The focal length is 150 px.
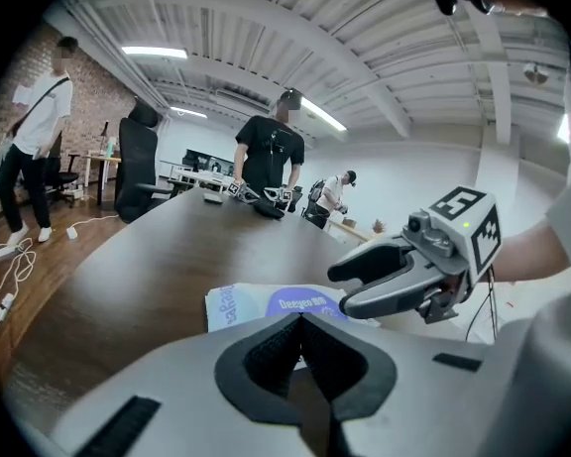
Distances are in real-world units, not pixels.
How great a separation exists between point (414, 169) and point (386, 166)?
59.1 centimetres

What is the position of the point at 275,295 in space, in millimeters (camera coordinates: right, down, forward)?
(-14, 85, 179)

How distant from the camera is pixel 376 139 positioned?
263.7 cm

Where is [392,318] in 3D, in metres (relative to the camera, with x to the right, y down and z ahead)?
(0.224, 0.191, 0.240)

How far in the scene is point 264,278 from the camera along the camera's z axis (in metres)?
0.26

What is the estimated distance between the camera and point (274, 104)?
10.910ft

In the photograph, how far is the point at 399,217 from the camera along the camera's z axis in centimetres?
212.5

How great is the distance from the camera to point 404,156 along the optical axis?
207.6 cm

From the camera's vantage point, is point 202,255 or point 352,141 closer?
point 202,255

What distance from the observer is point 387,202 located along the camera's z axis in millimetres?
2351

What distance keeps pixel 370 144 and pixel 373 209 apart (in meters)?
1.53

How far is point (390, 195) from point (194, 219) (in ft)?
9.58

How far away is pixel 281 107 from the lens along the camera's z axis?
97.7cm

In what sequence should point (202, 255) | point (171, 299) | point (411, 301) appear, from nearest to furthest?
point (411, 301)
point (171, 299)
point (202, 255)

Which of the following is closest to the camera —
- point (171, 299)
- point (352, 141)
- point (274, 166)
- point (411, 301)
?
point (411, 301)

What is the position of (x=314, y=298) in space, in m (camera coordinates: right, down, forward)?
(0.040, 0.098, 0.191)

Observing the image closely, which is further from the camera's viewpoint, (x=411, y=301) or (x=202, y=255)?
(x=202, y=255)

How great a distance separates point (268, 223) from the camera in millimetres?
635

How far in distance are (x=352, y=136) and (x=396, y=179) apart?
1.81m

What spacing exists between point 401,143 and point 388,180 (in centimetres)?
79.5

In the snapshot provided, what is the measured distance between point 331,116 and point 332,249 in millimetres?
2656

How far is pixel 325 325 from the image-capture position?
0.261 feet

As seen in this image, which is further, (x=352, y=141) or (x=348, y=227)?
(x=352, y=141)
